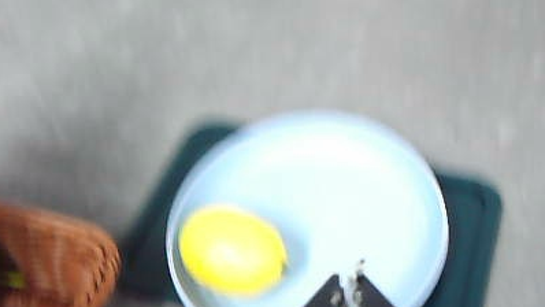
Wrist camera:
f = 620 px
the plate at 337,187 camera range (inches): 18.8
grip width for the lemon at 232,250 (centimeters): 7.5
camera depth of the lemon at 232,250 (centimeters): 39.4
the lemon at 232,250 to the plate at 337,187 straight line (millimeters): 112
